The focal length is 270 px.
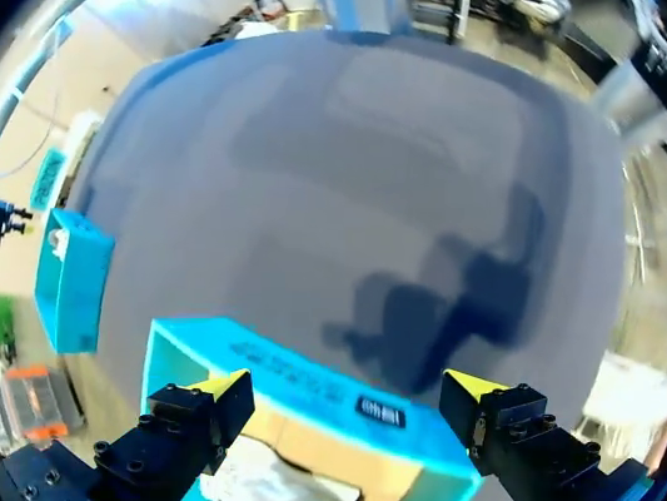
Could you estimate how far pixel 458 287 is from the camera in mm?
306

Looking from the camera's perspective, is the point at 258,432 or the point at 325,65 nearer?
the point at 258,432

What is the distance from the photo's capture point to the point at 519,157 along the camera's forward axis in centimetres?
31.7

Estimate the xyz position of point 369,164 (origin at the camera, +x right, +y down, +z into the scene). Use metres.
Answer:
(0.051, -0.124, 0.366)

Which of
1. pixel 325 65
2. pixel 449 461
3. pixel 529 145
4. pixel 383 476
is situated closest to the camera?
pixel 449 461

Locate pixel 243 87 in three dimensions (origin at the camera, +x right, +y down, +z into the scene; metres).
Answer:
(-0.199, -0.359, 0.474)

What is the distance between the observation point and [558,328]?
25.8 centimetres

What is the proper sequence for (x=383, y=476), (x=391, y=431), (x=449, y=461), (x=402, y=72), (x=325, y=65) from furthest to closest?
1. (x=325, y=65)
2. (x=402, y=72)
3. (x=383, y=476)
4. (x=391, y=431)
5. (x=449, y=461)

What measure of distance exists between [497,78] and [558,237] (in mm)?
318

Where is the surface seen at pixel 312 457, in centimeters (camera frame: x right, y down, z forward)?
(-3.6, 29.8, 29.7)

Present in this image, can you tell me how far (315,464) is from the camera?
29.4 centimetres

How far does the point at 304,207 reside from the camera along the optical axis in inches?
14.77

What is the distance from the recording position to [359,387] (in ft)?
0.949

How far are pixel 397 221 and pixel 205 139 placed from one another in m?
0.411

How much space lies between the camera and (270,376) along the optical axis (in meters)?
0.240

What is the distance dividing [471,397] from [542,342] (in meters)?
0.310

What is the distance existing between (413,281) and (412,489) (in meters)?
0.308

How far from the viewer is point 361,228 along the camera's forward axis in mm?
350

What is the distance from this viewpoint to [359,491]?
0.264 meters

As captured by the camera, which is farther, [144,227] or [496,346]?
[144,227]

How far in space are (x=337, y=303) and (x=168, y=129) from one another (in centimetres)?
58.6

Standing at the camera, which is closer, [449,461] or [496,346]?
[449,461]

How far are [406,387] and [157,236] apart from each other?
1.682ft
